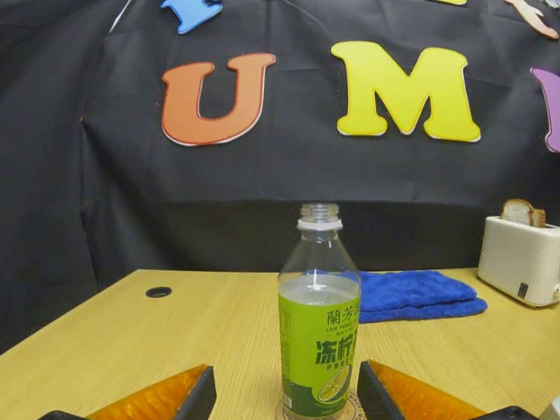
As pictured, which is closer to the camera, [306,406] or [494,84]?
[306,406]

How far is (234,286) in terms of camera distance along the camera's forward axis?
0.546 meters

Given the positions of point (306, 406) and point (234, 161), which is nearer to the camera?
point (306, 406)

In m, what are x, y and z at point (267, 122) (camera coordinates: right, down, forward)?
(-0.027, -0.226, 0.622)

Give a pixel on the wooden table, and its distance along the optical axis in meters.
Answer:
(141,346), 0.304 meters

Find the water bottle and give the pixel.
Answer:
(320, 328)

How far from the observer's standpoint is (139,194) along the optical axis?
2.172ft

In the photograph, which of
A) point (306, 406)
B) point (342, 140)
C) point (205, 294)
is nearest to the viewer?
point (306, 406)

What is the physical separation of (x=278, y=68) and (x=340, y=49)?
0.525 feet

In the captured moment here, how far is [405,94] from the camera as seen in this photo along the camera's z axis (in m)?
0.566

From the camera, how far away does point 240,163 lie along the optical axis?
24.74 inches

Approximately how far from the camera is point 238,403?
8.17 inches

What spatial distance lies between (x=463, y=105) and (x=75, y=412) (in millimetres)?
907

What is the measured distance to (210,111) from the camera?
0.648m

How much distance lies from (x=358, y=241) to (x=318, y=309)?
0.449m

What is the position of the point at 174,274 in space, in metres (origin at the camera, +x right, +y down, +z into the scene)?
(-0.253, 0.166, 0.633)

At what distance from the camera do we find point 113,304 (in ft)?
1.442

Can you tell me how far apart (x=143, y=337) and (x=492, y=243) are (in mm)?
659

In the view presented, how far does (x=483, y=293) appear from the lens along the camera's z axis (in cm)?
42.5
